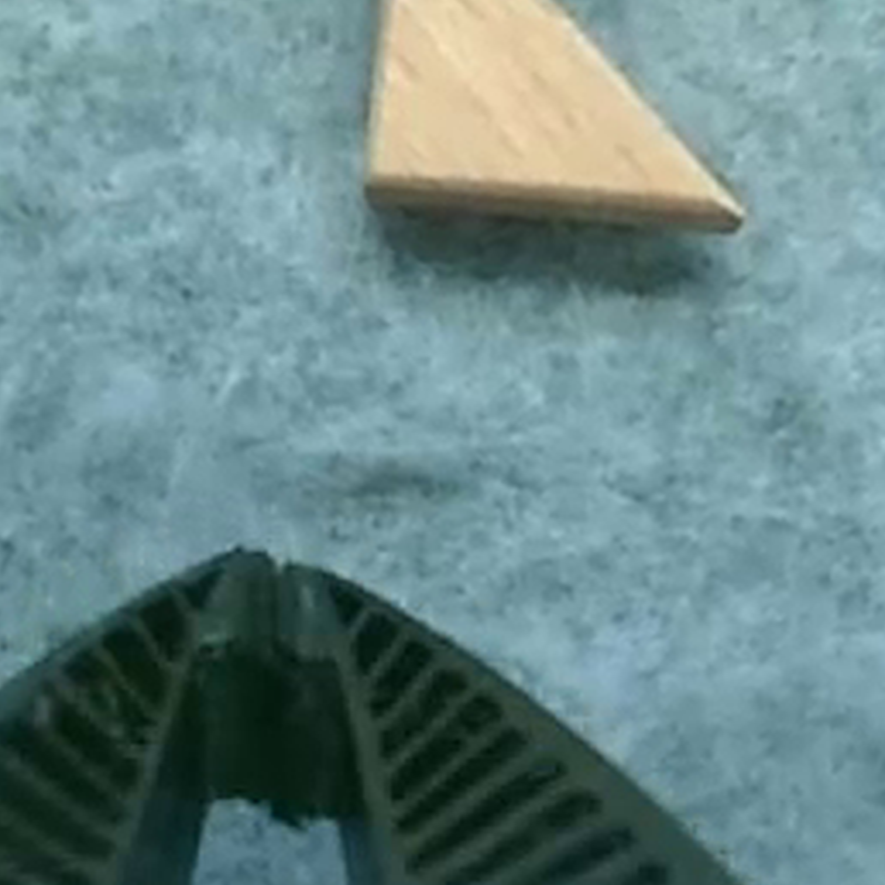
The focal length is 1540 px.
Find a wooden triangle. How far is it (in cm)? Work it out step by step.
Pixel: (499, 94)
Endpoints: (386, 203), (579, 28)
Size in pixels = sqrt((579 - 386)**2 + (203 - 28)**2) = 261 px
True size ~ 2.5 cm
Depth = focal length * true size / size in pixels = 1540 * 2.5 / 261 = 14.8 cm
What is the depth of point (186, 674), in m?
0.109
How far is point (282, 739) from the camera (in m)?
0.116
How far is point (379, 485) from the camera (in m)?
0.146
